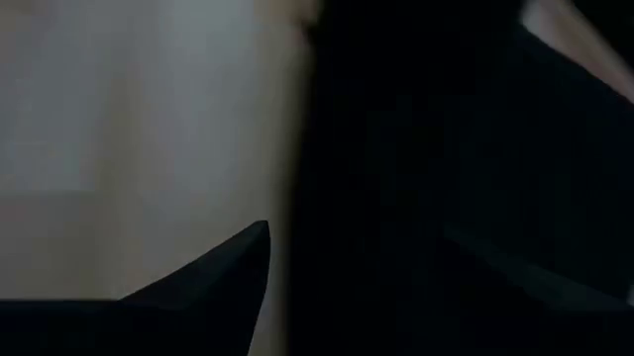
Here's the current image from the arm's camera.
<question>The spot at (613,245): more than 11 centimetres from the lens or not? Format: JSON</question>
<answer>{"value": true}</answer>
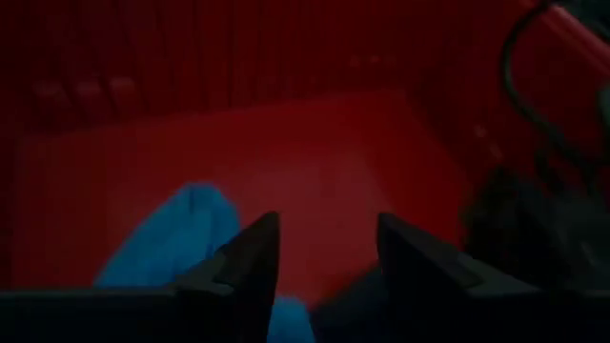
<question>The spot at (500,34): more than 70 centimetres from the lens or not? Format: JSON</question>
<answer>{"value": false}</answer>
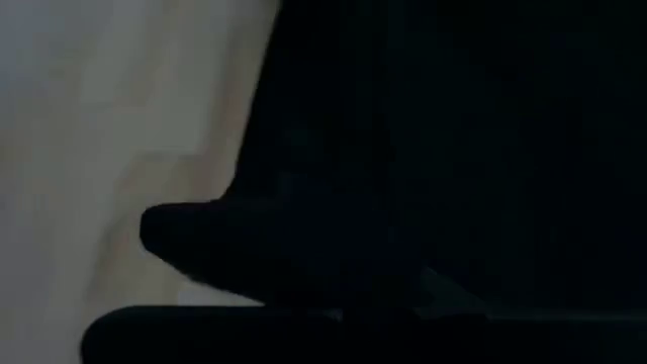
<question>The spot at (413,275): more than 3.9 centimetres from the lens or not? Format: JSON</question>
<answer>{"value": true}</answer>
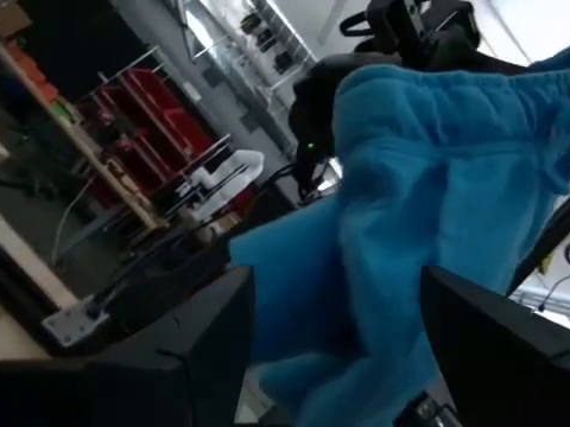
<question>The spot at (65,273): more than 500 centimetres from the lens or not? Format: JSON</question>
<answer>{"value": false}</answer>
